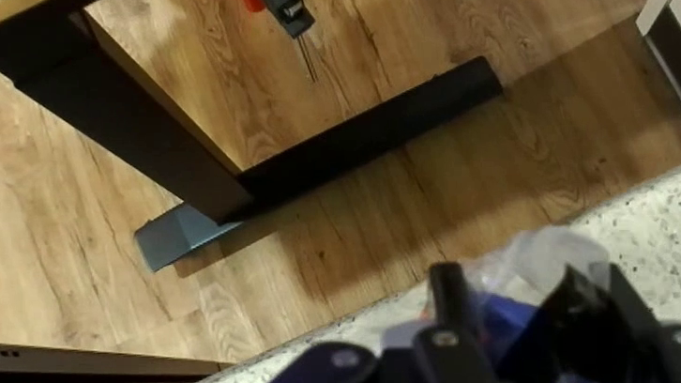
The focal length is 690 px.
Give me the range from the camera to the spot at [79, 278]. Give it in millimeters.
1349mm
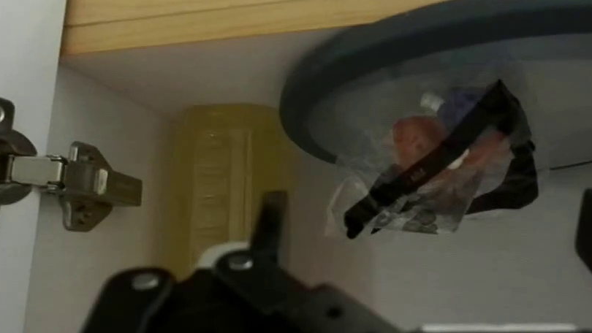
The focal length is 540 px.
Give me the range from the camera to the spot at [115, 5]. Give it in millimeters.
296mm
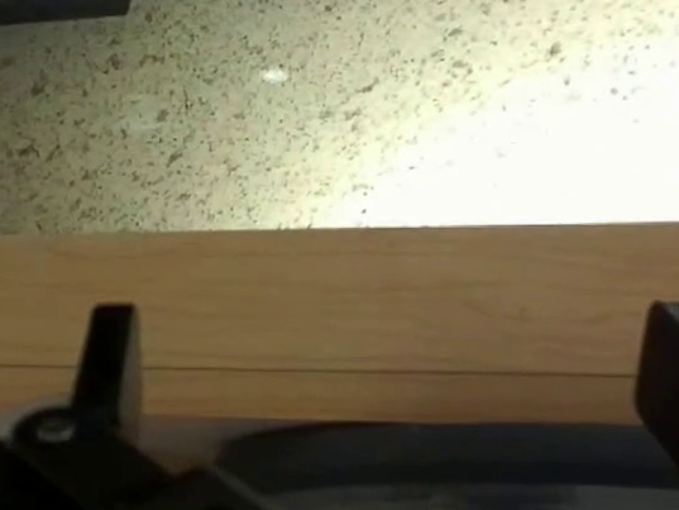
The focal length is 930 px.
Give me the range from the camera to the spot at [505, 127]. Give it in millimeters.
662mm
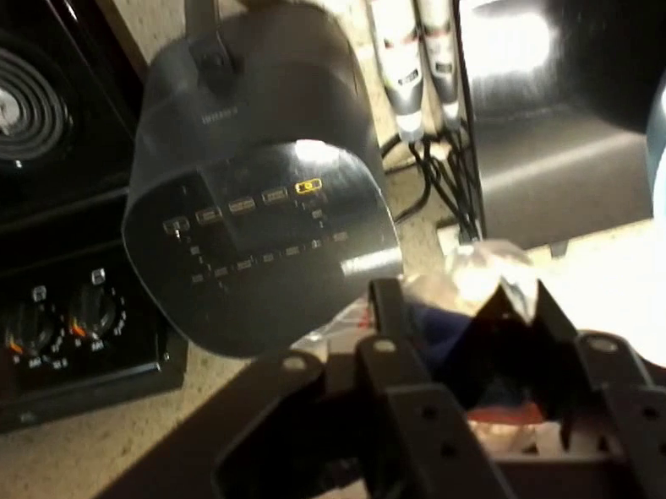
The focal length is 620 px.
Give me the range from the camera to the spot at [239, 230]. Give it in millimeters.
568mm
